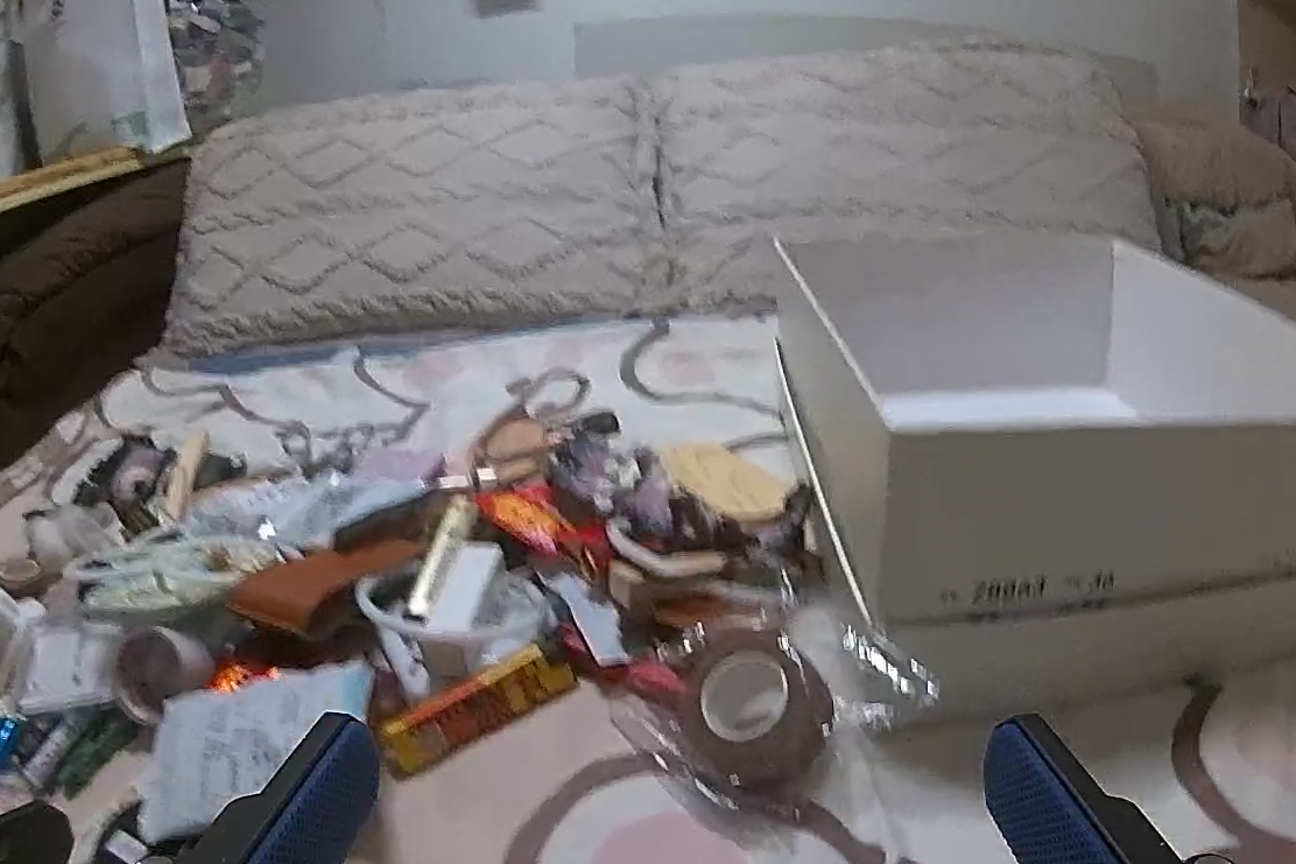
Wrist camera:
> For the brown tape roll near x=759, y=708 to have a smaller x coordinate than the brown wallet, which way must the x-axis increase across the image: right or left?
left
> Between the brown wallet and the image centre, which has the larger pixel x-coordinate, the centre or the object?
the centre
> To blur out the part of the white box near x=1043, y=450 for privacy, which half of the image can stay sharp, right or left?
left
